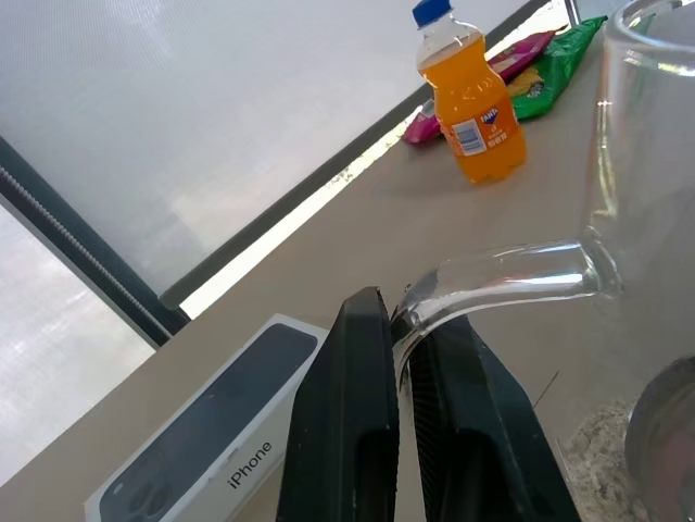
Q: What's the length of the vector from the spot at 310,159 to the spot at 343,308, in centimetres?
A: Roughly 73.5 centimetres.
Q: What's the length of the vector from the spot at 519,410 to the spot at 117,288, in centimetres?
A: Roughly 66.5 centimetres.
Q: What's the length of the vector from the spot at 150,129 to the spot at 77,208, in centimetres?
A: Roughly 15.0 centimetres.
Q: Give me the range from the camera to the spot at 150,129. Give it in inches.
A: Roughly 24.4 inches.
